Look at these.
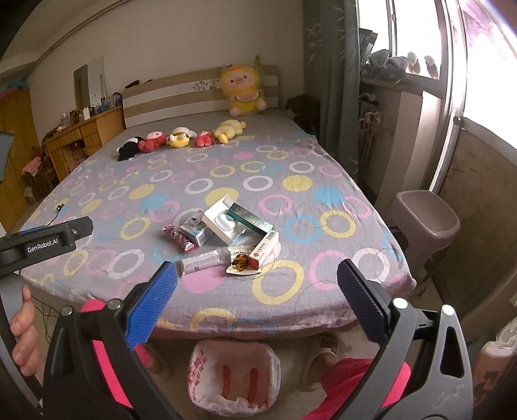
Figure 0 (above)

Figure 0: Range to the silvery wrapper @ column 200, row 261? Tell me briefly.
I'd estimate 16.3 inches.
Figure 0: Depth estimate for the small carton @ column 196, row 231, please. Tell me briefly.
Roughly 18.3 inches.
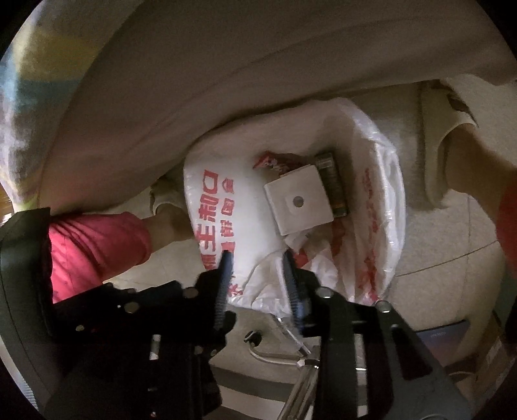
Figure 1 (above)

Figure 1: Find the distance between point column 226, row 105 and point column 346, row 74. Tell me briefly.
About 3.8 inches apart.
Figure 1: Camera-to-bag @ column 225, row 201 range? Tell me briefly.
11.5 inches, roughly.
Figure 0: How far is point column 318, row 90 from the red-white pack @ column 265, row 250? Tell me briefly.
About 65.5 inches apart.
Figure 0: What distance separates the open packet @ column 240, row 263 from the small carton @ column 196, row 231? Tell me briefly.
It comes to 5.4 inches.
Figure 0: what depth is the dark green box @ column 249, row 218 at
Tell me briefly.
19.4 inches.
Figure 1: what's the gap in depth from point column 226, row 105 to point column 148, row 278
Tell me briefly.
About 24.6 inches further away.
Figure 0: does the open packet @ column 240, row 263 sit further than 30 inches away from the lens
No
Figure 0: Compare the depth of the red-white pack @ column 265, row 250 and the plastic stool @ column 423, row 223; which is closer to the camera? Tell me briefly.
The red-white pack is in front.
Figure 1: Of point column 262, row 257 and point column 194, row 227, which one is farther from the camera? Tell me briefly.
The farther one is point column 262, row 257.
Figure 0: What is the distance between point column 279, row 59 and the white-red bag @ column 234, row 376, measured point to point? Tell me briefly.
I'd say 97.1 inches.
